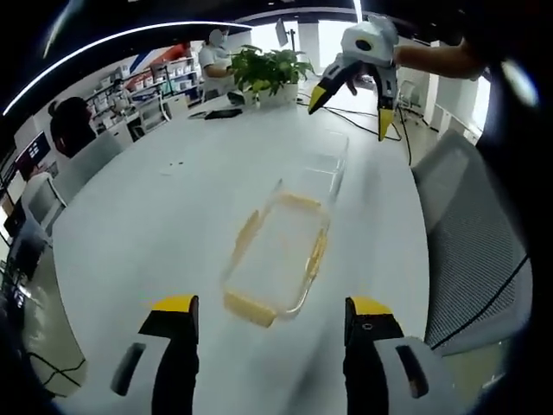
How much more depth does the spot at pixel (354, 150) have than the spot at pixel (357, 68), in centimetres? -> The gap is 23.5 cm.
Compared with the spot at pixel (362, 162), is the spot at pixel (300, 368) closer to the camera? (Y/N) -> Y.
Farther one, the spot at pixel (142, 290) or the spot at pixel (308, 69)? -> The spot at pixel (308, 69) is more distant.
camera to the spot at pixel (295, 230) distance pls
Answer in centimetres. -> Roughly 27.0 cm from the viewpoint.
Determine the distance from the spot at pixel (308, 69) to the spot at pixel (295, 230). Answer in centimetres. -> Best guess: 80.0 cm.
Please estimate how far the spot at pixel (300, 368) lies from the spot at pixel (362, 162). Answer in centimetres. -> Just about 41.9 cm.
